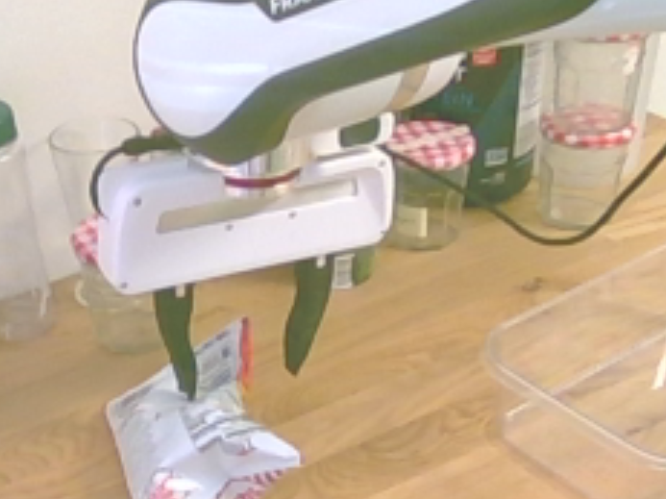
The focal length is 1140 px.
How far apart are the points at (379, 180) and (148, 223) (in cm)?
15.6
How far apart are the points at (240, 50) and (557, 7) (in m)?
0.146
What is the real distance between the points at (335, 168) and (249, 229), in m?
0.065
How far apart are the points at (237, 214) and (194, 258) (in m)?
0.038
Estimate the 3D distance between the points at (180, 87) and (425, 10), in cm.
13.3
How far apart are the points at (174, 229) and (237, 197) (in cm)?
4.5
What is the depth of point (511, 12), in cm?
41.5
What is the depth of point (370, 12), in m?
0.453
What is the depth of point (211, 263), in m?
0.724
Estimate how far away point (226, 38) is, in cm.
50.4
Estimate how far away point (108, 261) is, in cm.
69.8
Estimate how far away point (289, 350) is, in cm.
82.1
